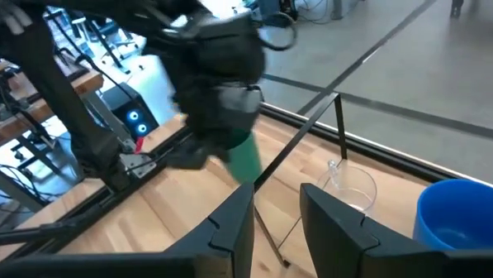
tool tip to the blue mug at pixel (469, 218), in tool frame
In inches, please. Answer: right 8.7 in, down 4.7 in and forward 5.9 in
